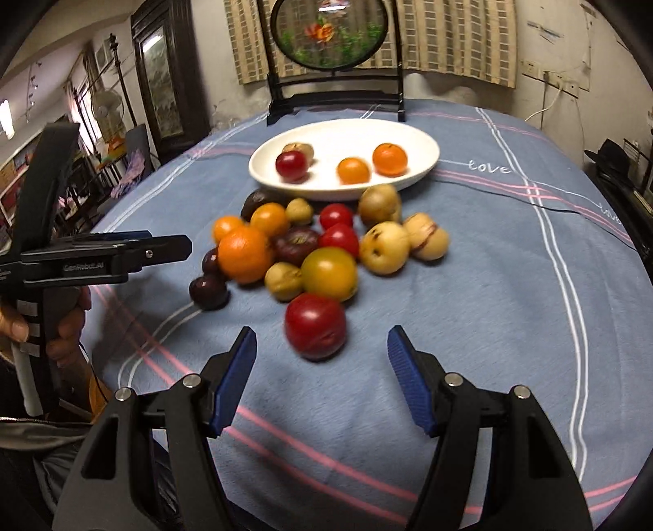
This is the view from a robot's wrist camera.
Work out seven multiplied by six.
Seven multiplied by six is 42.

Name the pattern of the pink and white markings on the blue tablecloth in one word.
Stripes

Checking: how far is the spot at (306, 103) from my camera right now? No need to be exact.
Approximately 58 centimetres

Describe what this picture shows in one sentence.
A black gripper with blue fingertips faces a table with a blue cloth, where a pile of small fruits sits next to a white plate holding a few more.

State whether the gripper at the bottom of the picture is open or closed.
The gripper is open.

